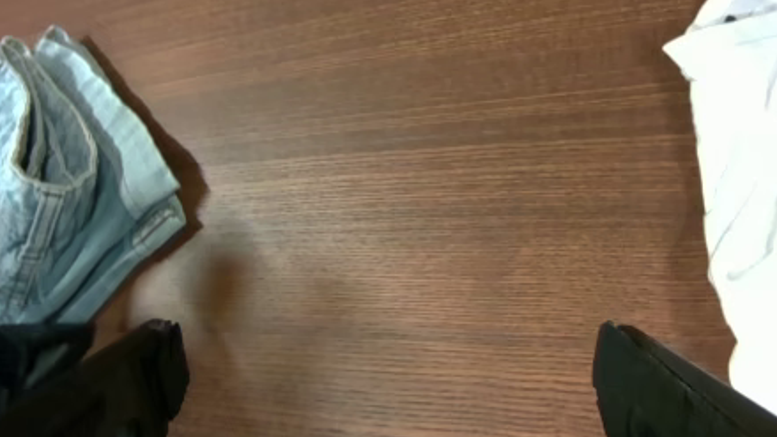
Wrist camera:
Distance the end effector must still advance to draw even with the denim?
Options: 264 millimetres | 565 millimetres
264 millimetres
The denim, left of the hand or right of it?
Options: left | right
left
